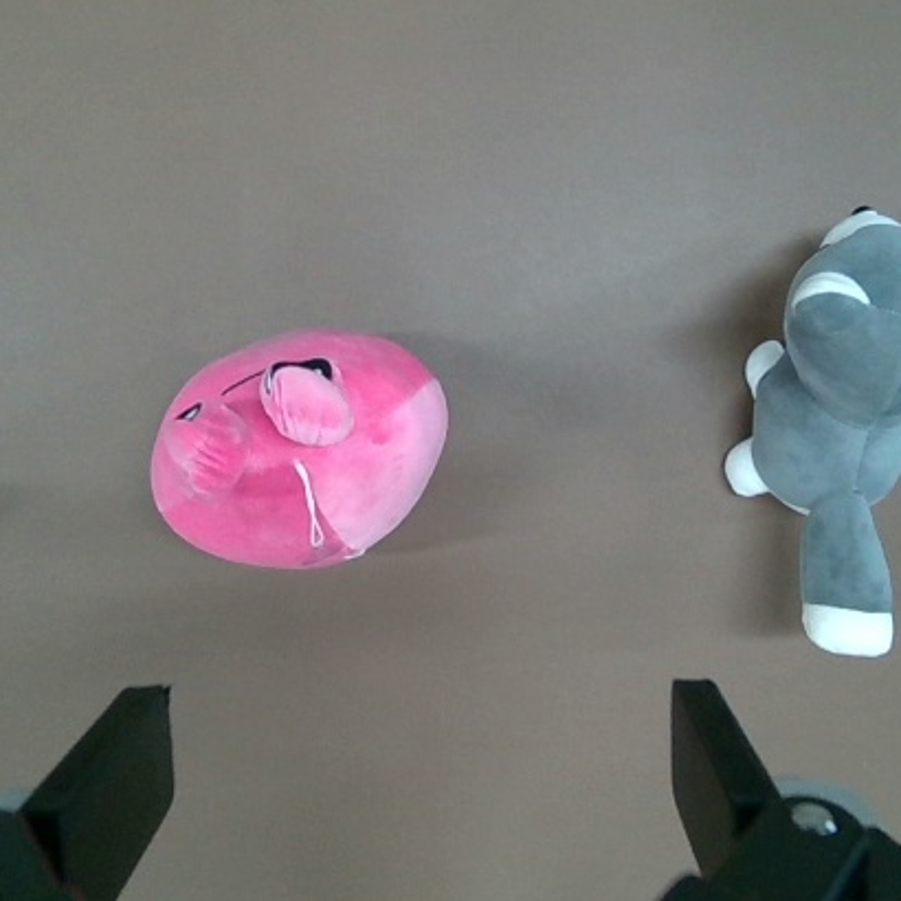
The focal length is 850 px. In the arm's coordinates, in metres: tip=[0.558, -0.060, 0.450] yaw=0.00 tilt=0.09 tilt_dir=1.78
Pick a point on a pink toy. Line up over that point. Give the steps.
Pink toy: at (299, 445)
Where the gripper would land: (468, 450)
Gap right in the image ≈ -0.089 m
Gap up in the image ≈ 0.021 m
Image right, in the arm's axes = (cos(yaw), sin(yaw)) = (cos(0.00), sin(0.00)) = (1.000, 0.000)
Image up, in the arm's axes = (-sin(yaw), cos(yaw)) = (0.000, 1.000)
Move = gap right × image right + gap up × image up = -0.089 × (1.000, 0.000) + 0.021 × (0.000, 1.000) = (-0.089, 0.021) m
Target = tip + move = (0.558, -0.060) + (-0.089, 0.021) = (0.469, -0.039) m
Length of the move = √((-0.089)² + 0.021²) = 0.091 m
Lined up before moving (within 0.02 m)? 0.091 ≥ 0.02, so no
